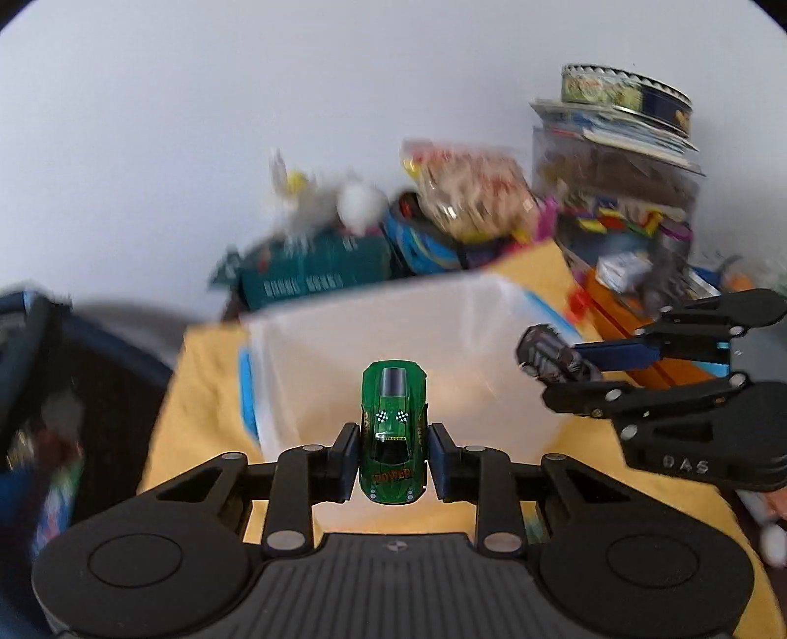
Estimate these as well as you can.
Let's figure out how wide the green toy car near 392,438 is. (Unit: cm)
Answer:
2.3 centimetres
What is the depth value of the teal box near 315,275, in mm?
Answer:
593 millimetres
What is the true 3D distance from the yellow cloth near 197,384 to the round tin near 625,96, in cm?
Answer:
73.5 centimetres
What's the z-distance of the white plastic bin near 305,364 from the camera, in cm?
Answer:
35.1 centimetres
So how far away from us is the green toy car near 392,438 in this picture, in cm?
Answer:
12.6 centimetres
